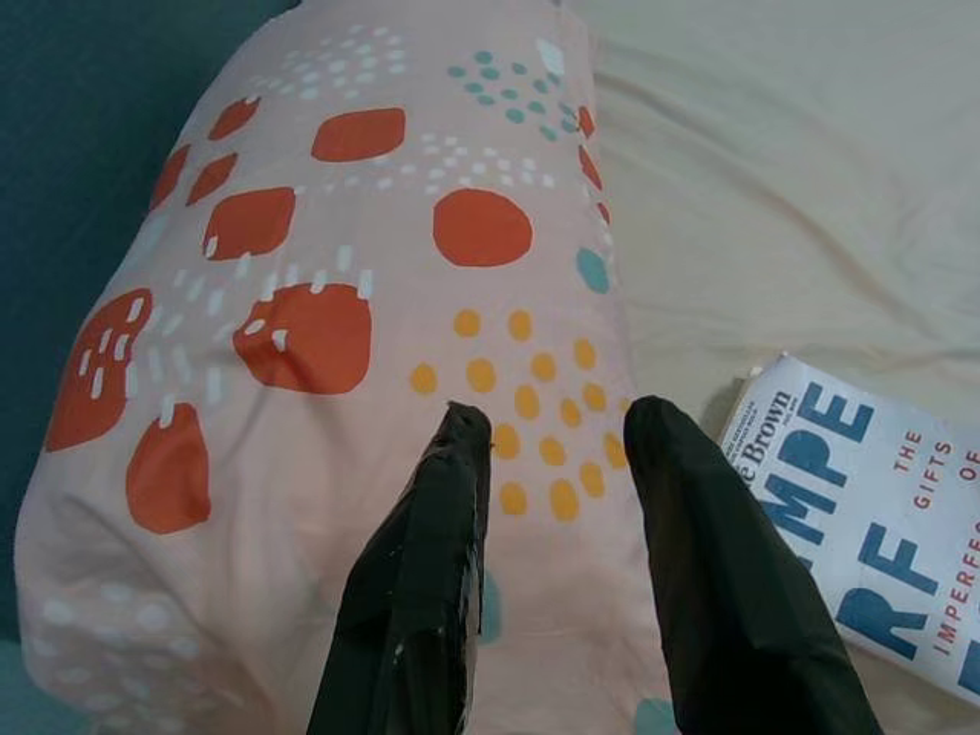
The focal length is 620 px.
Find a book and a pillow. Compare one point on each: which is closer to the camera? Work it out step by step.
Book: at (865, 481), depth ≈ 36.9 cm
Pillow: at (372, 244), depth ≈ 32.2 cm
Compare the depths: 32.2 < 36.9
Closer to the camera: pillow
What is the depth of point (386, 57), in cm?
44.6
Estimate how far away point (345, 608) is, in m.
0.066
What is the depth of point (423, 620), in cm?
6.2
